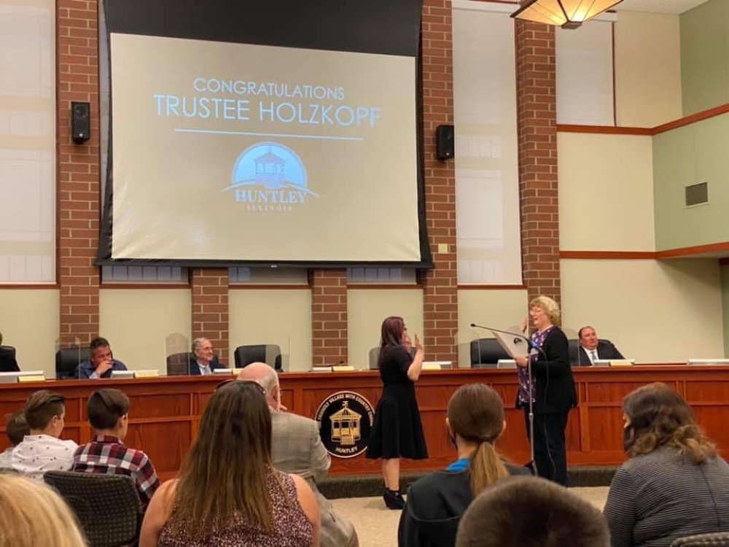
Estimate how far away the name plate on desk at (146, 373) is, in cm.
695.7
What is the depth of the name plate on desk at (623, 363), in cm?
758.6
